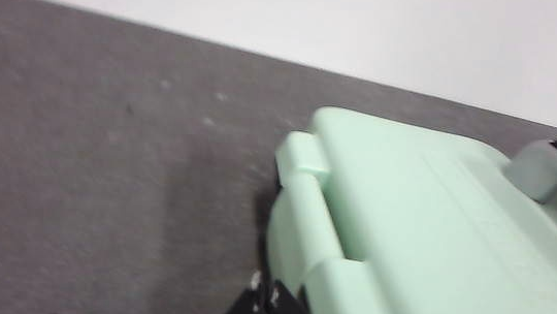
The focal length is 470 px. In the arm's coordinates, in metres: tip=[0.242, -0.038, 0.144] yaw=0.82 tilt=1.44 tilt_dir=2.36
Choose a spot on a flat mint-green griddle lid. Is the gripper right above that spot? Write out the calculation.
Flat mint-green griddle lid: pixel (423, 247)
Spot straight below the gripper: below the picture
Offset right in the picture ≈ 0.085 m
Offset up in the picture ≈ 0.092 m
Picture right, in the arm's axes = (cos(yaw), sin(yaw)) = (cos(0.82), sin(0.82)) = (0.682, 0.731)
Picture up, in the arm's axes = (-sin(yaw), cos(yaw)) = (-0.731, 0.682)
Move = offset right · picture right + offset up · picture up = 0.085 · (0.682, 0.731) + 0.092 · (-0.731, 0.682) = (-0.009, 0.125) m
Target = tip + move = (0.242, -0.038) + (-0.009, 0.125) = (0.233, 0.087) m
Length of the move = √((-0.009)² + 0.125²) = 0.125 m
Lined up (within 0.02 m)? 0.125 ≥ 0.02, so no
